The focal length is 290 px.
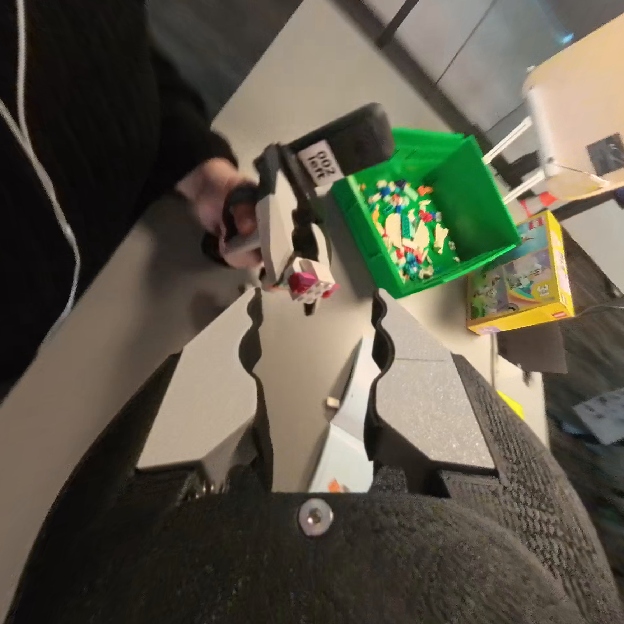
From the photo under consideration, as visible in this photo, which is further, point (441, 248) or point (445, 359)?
point (441, 248)

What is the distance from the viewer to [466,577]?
0.042 m

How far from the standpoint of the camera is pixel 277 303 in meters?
0.341

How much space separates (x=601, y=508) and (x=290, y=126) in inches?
120.16

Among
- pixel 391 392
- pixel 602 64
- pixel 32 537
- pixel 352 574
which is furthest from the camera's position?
pixel 602 64

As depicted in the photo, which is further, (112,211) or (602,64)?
(602,64)

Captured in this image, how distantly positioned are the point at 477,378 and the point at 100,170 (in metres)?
0.263

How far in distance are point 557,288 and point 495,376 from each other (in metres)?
0.187

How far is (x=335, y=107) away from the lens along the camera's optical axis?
50.2 centimetres

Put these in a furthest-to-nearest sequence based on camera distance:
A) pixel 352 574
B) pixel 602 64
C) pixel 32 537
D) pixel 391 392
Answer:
1. pixel 602 64
2. pixel 32 537
3. pixel 391 392
4. pixel 352 574

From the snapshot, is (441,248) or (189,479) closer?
(189,479)

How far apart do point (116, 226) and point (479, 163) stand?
562 millimetres

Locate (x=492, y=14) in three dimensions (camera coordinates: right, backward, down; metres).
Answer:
(1.269, -2.026, -2.073)

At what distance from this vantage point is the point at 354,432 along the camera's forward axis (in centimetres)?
33.5

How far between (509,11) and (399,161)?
267.3 centimetres

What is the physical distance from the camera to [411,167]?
51.0cm

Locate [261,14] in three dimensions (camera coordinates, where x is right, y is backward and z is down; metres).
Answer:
(-0.266, -1.593, -1.603)

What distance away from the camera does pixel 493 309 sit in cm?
48.6

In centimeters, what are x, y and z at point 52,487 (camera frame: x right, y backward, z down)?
(-18.4, -20.8, 12.5)

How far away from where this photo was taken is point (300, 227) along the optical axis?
261mm

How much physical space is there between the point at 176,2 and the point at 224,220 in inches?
70.22

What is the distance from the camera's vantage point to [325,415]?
1.080 feet

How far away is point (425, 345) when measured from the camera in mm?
95
